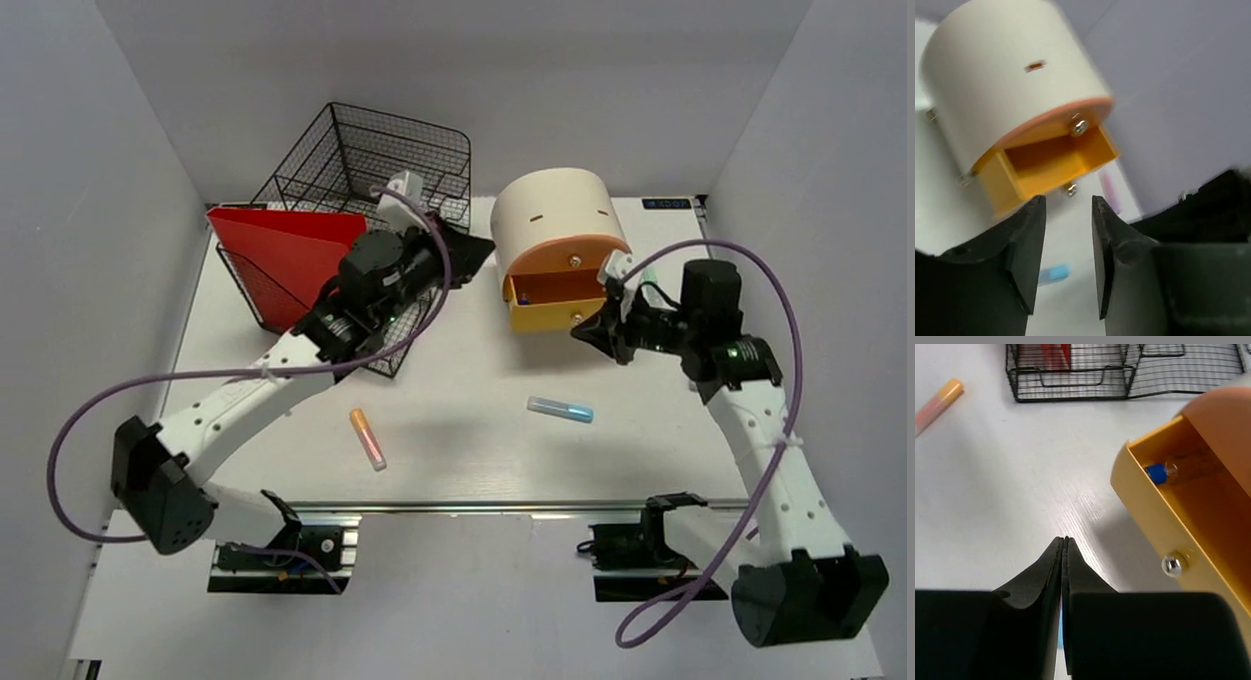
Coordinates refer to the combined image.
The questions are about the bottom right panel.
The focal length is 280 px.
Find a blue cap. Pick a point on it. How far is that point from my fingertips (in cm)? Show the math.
Where the fingertips would meet: at (1064, 544), depth ≈ 14.9 cm
Blue cap: at (1161, 471), depth ≈ 28.3 cm
Ahead = object depth − fingertip depth = 28.3 − 14.9 = 13.4 cm
Right of the fingertips ≈ 9.3 cm
Down from the fingertips ≈ -5.9 cm
Straight-line distance = √(ahead² + right² + down²) = √(13.4² + 9.3² + (-5.9)²) = 17.3 cm
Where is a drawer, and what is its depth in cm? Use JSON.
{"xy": [1218, 523], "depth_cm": 30.1}
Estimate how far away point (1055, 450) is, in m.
0.43
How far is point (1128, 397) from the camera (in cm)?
46.0
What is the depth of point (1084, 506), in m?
0.41
